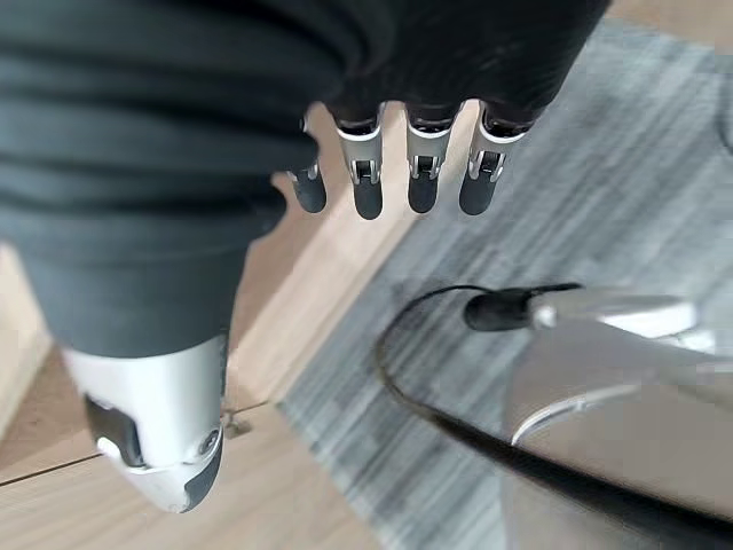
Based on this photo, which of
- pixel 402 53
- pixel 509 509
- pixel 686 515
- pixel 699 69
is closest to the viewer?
pixel 402 53

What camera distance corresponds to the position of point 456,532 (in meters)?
0.59

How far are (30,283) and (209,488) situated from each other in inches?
2.43

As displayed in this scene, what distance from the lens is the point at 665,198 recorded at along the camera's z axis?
0.52 m

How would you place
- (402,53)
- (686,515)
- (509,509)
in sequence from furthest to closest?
(509,509) → (686,515) → (402,53)

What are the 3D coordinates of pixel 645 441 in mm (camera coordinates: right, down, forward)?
(101, 51, 122)

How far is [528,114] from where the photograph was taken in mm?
117

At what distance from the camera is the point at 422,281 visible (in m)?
0.63

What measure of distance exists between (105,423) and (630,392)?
0.561ft

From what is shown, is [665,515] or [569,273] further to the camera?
[569,273]

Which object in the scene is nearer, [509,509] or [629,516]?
[629,516]

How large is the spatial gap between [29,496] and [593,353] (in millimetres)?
442

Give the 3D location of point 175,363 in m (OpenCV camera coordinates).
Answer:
(-0.028, 0.011, 0.058)

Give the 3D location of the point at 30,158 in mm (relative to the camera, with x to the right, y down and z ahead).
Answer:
(-36, -15, 40)

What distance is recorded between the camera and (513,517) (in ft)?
0.54

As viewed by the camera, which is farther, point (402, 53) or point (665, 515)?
point (665, 515)

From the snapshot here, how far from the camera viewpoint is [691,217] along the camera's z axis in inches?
19.91

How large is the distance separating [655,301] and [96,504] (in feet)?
1.75

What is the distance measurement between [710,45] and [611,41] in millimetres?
133

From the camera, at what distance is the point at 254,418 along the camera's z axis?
0.60 m

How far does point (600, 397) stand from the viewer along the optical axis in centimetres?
14.8

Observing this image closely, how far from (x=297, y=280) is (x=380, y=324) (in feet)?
0.56

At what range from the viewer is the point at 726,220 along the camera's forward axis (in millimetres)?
491
